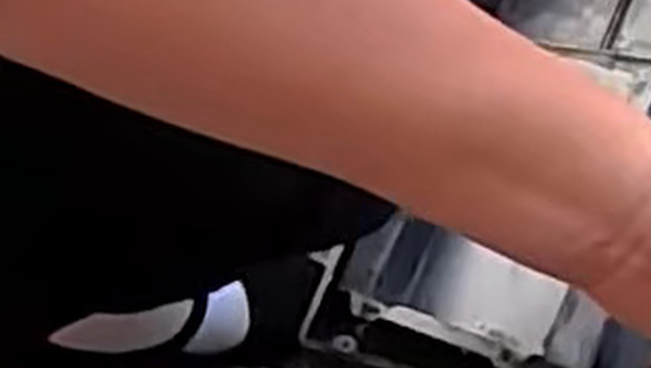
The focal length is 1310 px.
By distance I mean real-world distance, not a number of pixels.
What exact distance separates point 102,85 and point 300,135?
6.5 cm

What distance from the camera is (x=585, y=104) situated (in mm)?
384

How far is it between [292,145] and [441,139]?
0.050m

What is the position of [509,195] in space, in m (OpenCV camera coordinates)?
(0.056, 0.003, 0.396)

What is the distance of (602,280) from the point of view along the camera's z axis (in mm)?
402

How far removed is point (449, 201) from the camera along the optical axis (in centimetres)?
40.7

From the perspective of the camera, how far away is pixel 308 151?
16.37 inches

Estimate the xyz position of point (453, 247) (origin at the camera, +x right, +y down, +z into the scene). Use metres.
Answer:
(0.084, 0.041, 0.860)

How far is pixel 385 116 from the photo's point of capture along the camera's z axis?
0.397 metres

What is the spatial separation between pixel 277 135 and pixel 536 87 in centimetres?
8.2

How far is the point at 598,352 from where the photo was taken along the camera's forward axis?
2.444 feet

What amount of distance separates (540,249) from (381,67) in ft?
0.245

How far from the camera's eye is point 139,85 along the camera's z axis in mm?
416

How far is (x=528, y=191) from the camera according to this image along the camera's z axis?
1.290ft

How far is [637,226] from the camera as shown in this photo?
1.264 ft

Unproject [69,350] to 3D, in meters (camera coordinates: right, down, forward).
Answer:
(-0.155, 0.102, 0.817)
